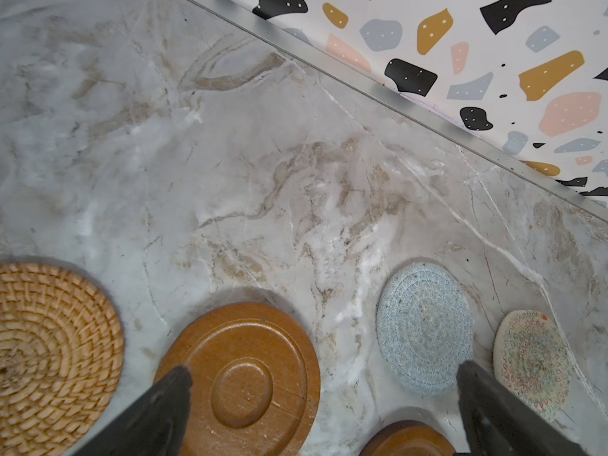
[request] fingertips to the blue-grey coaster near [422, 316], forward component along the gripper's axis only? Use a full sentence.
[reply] The forward distance from the fingertips along the gripper's axis to the blue-grey coaster near [422, 316] is 12.3 cm.
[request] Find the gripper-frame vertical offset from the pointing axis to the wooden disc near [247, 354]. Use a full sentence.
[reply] The TCP, moving up or down in the end effector's frame to center on the wooden disc near [247, 354], needs to go 7.0 cm down.
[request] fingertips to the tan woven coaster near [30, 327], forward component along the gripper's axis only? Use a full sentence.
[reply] The forward distance from the fingertips along the gripper's axis to the tan woven coaster near [30, 327] is 5.5 cm.
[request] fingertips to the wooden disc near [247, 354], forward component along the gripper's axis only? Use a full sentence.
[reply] The forward distance from the fingertips along the gripper's axis to the wooden disc near [247, 354] is 7.1 cm.
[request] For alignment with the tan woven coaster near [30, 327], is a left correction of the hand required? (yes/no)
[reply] Yes.
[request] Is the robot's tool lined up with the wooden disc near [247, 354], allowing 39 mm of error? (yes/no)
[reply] No.
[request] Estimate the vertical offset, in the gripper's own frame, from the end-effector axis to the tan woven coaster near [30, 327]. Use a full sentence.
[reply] For the arm to point straight at the tan woven coaster near [30, 327], its up/down shift in the tool frame is 2.9 cm down.
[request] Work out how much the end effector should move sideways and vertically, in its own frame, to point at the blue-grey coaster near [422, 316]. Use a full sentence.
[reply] The alignment correction needed for the blue-grey coaster near [422, 316] in the gripper's own frame is 9.3 cm to the right and 8.9 cm down.
